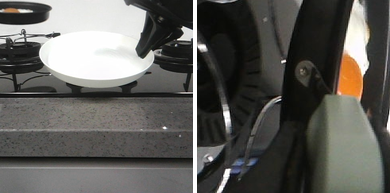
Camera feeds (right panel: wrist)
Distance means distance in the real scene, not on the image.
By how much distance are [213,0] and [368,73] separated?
0.119 m

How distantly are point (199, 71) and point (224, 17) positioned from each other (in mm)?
41

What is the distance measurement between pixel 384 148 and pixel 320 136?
17 mm

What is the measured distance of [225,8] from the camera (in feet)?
0.836

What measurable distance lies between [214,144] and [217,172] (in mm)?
54

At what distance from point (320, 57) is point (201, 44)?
3.57 inches

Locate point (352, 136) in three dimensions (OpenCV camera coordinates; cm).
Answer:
(1.4, 1.0, 9.6)

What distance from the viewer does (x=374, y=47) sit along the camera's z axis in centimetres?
27.6

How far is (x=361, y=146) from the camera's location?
93 millimetres

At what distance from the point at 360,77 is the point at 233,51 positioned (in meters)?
0.090

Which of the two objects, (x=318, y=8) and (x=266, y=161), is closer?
(x=266, y=161)

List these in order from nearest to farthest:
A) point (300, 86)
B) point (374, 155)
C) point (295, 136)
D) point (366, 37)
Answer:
point (374, 155) < point (295, 136) < point (300, 86) < point (366, 37)

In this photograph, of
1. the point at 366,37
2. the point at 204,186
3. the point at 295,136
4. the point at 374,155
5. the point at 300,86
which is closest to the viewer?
the point at 374,155

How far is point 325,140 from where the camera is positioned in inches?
3.77

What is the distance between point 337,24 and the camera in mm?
158

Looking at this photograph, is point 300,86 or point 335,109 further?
point 300,86

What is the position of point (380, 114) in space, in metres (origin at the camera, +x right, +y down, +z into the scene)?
(0.065, 0.014, 0.289)

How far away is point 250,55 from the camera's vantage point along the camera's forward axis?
0.927 feet

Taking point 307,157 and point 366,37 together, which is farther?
point 366,37

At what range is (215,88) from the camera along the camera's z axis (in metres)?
0.249

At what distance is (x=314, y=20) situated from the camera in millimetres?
163

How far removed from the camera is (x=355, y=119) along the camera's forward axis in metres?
0.105

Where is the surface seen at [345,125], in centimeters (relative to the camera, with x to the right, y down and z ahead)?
(1.3, 0.8, 10.1)
